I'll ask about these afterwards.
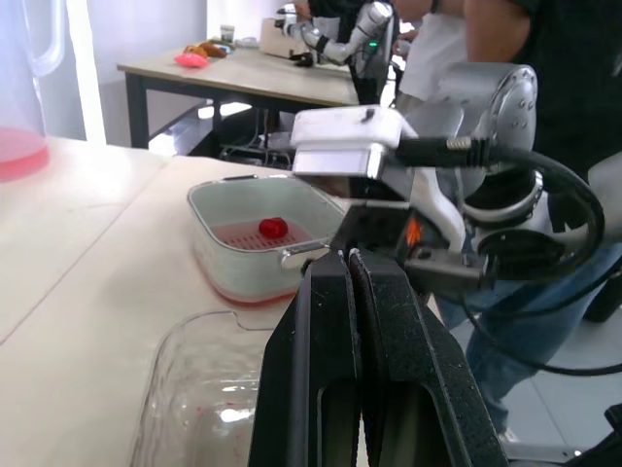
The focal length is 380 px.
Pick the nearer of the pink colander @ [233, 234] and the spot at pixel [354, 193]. spot at pixel [354, 193]
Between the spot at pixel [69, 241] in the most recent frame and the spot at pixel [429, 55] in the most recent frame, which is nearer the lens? spot at pixel [69, 241] in the most recent frame
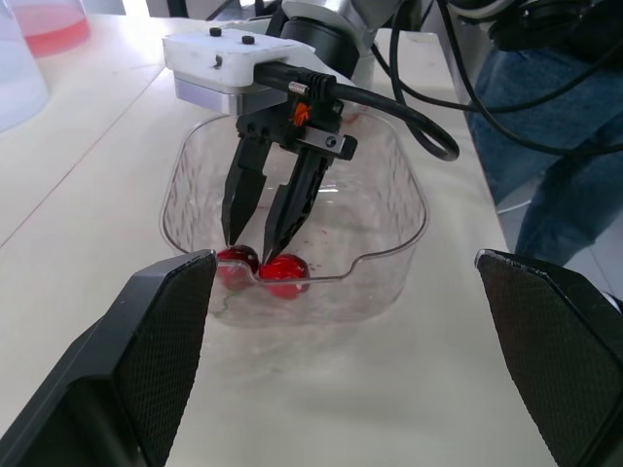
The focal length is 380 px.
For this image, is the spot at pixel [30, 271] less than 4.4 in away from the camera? No.
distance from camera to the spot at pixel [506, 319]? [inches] 3.5
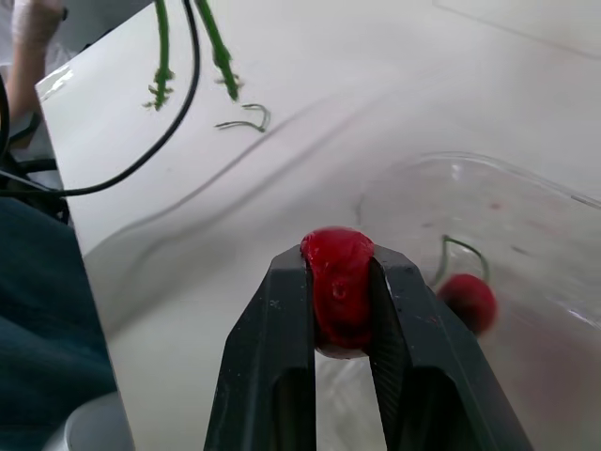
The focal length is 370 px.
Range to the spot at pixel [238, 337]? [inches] 2.6
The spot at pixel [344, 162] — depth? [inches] 10.9
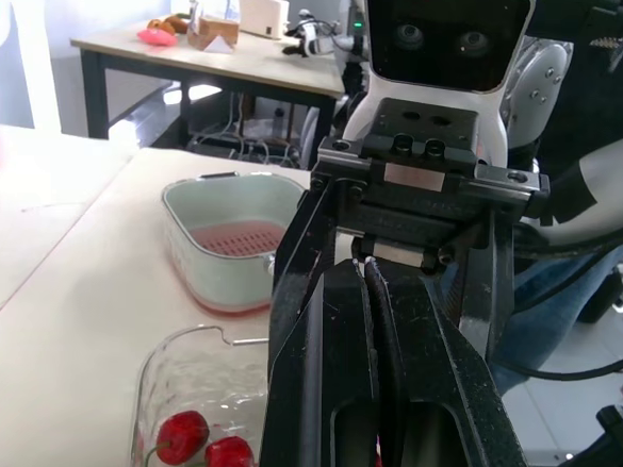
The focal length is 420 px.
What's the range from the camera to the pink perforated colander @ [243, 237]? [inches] 18.3
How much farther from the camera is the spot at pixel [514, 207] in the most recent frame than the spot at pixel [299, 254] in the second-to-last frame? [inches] 1.5
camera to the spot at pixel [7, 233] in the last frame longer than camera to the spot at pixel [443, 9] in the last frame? Yes.
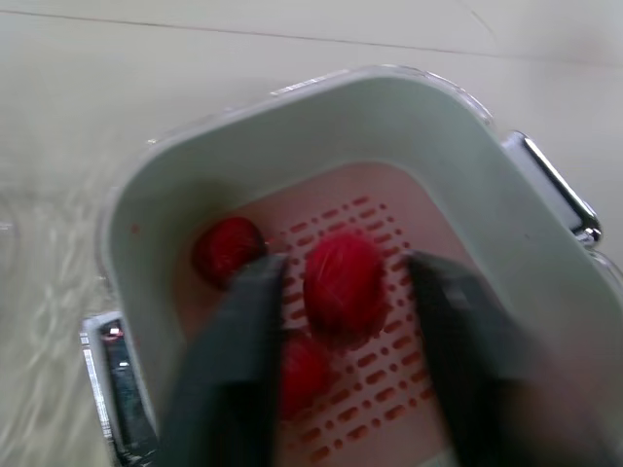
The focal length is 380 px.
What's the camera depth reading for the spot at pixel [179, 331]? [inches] 6.5
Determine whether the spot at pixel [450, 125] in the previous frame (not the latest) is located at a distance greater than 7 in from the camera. No.
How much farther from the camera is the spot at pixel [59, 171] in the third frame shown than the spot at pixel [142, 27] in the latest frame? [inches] 5.7
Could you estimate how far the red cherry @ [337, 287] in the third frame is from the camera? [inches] 3.1
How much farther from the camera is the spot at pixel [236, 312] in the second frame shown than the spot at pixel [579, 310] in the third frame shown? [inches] 2.6
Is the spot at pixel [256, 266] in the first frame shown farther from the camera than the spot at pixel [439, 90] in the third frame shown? Yes.
